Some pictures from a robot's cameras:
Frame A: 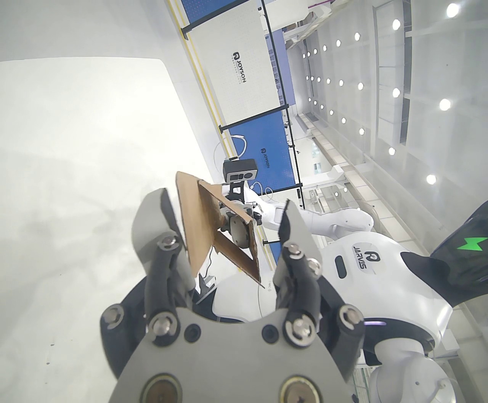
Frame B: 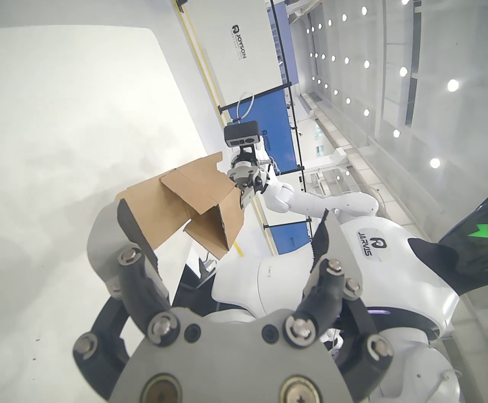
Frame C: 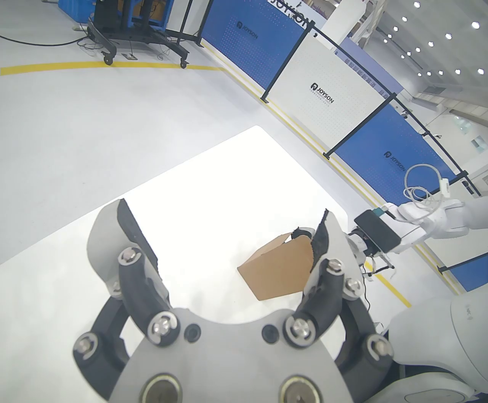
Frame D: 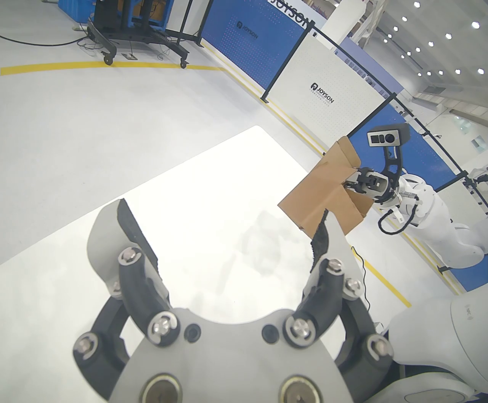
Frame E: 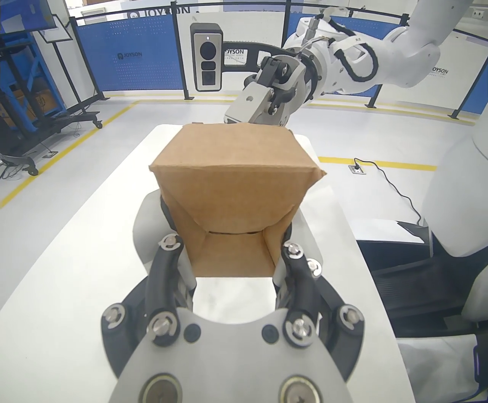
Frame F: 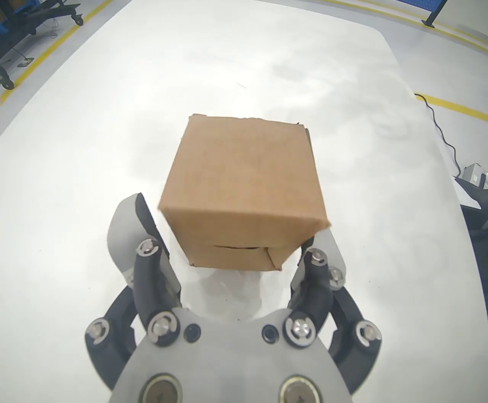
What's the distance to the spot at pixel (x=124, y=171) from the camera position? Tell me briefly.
0.6ft.

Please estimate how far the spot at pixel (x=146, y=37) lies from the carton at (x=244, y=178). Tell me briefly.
Approximately 1.3ft.

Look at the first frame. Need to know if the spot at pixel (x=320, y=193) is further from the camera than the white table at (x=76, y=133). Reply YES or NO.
YES

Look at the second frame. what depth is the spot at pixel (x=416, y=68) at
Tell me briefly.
About 10.6ft.

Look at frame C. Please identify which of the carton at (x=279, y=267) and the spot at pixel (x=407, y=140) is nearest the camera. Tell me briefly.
The carton at (x=279, y=267) sits closer.

